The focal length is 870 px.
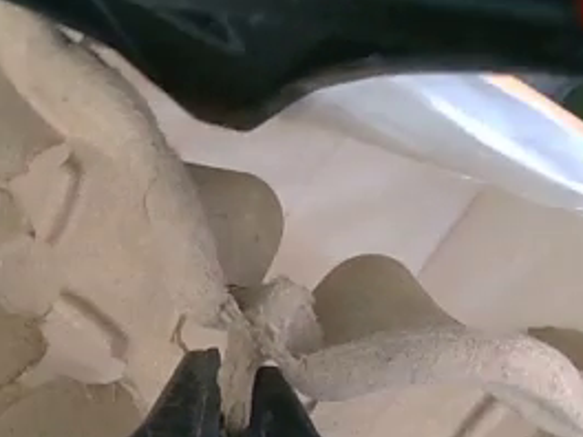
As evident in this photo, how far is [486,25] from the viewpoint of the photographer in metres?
0.045

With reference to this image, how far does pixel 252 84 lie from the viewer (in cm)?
12.3

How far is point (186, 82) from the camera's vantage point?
0.130m

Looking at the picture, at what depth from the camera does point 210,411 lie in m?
0.112

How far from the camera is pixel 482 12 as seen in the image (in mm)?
44

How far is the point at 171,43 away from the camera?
0.117 m

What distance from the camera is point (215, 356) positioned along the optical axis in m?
0.133
